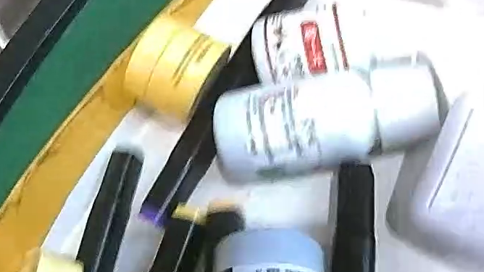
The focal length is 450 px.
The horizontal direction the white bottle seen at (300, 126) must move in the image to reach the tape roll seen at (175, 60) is left.
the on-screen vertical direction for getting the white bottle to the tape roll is up
